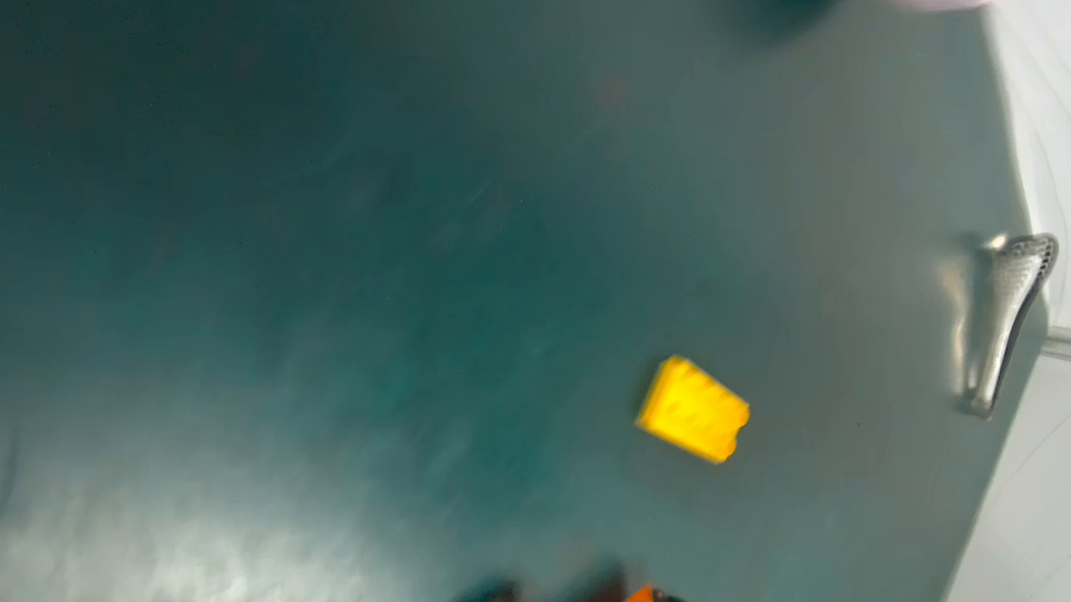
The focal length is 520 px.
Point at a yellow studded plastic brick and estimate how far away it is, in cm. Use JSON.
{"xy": [696, 413], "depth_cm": 25.9}
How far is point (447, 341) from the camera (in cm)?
18.3
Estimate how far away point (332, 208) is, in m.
0.15
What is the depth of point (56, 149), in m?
0.12
